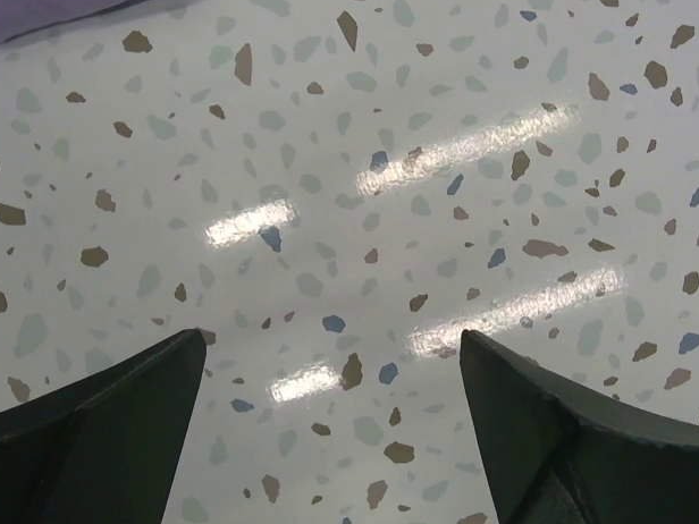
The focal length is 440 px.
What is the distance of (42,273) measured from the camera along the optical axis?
30.5cm

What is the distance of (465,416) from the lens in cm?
30.8

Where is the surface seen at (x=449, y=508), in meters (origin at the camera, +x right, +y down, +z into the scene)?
(0.072, 0.176, 0.311)

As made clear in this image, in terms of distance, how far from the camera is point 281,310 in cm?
30.5

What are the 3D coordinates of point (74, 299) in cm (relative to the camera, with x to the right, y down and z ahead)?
(-19.1, 2.6, 30.6)

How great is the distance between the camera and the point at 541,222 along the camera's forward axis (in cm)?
30.1

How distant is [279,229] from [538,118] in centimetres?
19.2

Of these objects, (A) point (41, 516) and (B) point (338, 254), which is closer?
(A) point (41, 516)

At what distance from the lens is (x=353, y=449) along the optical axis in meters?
0.31

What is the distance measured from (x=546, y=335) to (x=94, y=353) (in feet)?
1.03

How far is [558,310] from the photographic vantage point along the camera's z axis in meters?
0.30

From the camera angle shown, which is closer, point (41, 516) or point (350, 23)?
point (41, 516)

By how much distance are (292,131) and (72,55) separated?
0.515ft

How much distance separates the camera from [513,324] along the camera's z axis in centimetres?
30.4

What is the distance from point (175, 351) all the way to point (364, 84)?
0.23 metres

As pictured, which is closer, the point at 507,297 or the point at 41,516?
the point at 41,516

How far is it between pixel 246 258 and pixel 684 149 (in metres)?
0.31

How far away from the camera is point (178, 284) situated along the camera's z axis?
1.001ft

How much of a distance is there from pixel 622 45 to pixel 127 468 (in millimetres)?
362

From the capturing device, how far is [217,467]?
1.020 ft

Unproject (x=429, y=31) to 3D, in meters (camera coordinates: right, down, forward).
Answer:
(0.054, -0.155, 0.296)
